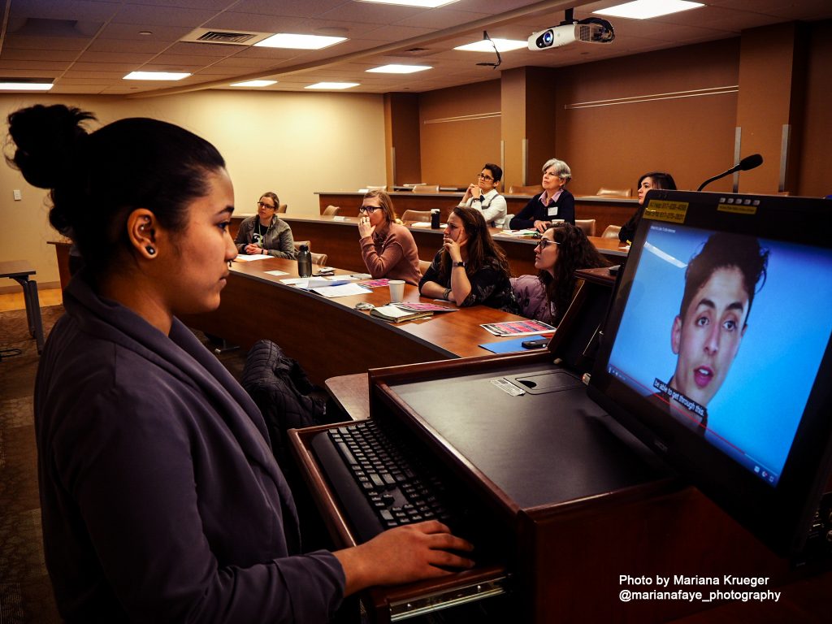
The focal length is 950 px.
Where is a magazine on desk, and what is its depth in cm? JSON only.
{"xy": [517, 327], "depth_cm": 330.6}
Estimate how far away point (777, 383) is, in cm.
151.5
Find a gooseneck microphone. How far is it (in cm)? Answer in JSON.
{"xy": [737, 167], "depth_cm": 208.1}
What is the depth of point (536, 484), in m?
1.70
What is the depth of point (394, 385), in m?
2.12
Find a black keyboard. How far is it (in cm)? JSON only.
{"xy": [379, 478], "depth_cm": 189.1}
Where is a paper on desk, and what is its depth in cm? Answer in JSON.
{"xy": [340, 290], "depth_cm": 439.4}
